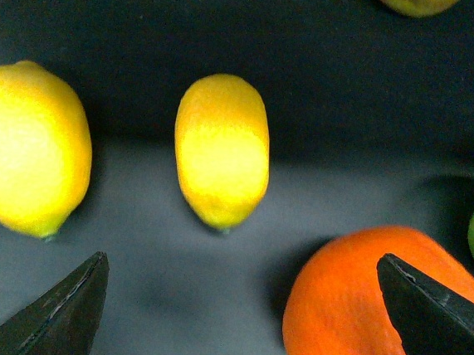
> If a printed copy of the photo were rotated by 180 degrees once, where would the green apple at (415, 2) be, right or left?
left
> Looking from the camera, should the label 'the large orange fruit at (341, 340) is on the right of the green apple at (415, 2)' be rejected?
yes
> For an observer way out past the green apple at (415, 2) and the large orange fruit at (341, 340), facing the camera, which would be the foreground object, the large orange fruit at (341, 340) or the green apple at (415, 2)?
the green apple
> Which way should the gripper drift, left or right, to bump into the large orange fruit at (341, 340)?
right
